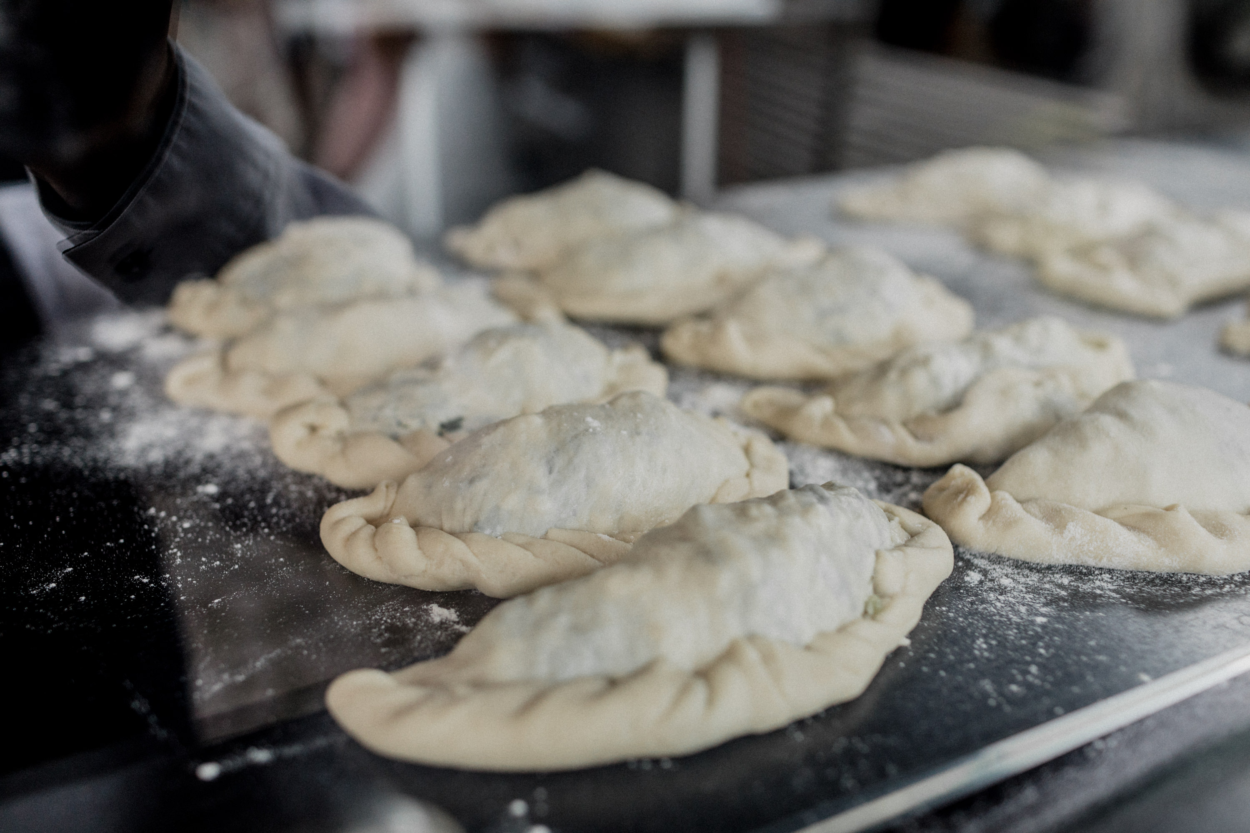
Prompt: How long do you think the flour-dusted dough near (666, 643) is? Reply in plain English.
Response: In real life, the flour-dusted dough near (666, 643) is about 15.5 centimetres long.

Prompt: In this picture, how far from the camera is the flour-dusted dough near (666, 643)? Reply in plain English.
Response: Relative to the camera, the flour-dusted dough near (666, 643) sits at a depth of 30.8 centimetres.

